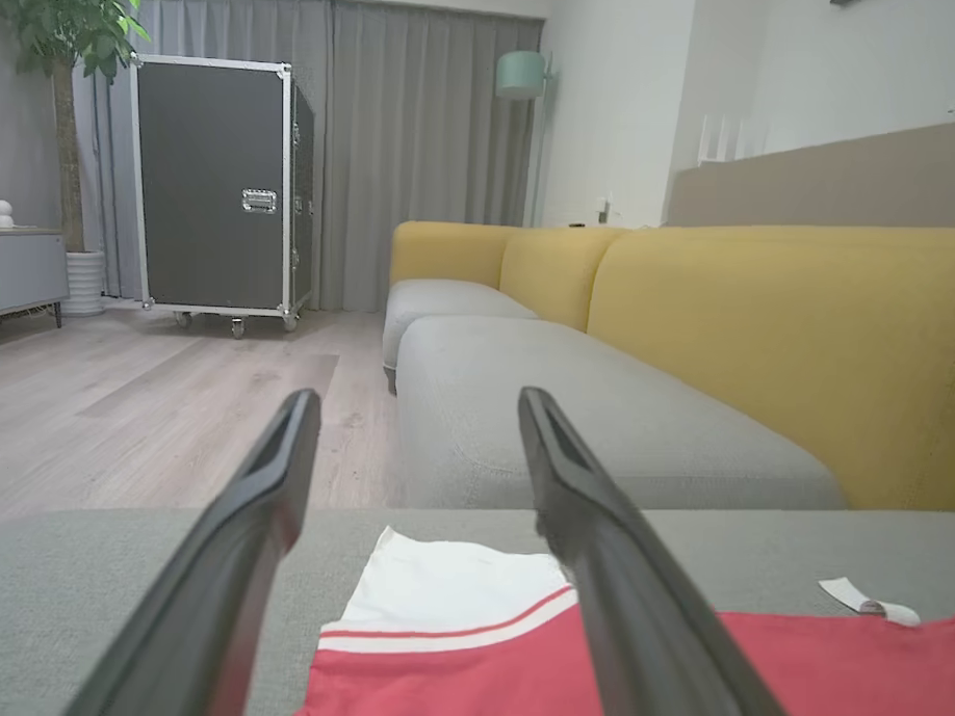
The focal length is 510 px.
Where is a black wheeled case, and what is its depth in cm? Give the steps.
Location: (218, 186)
Endpoints: (217, 314), (221, 59)
Size in pixels = √((221 - 217)² + (314 - 59)²) = 255 px
Physical size ≈ 117.4 cm
Depth = focal length · physical size / size in pixels = 510 · 117.4 / 255 = 234.8 cm
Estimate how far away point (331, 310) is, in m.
3.694
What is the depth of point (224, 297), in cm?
254.5
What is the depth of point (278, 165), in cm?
241.3
